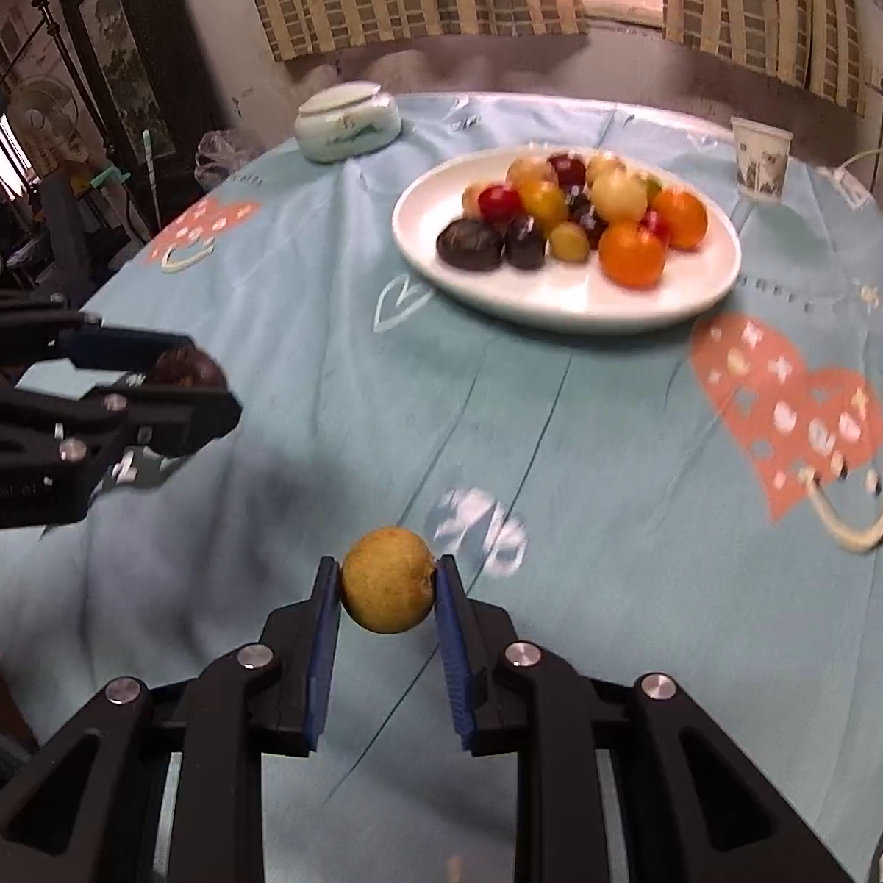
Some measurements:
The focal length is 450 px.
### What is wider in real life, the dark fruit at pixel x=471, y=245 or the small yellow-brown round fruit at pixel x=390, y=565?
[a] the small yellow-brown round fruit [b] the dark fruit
[b]

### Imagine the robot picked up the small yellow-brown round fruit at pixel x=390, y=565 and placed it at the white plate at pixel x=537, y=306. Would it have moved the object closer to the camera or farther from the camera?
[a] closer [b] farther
[b]

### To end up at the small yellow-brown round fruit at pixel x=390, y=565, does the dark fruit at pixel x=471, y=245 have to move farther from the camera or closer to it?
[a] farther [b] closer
[b]

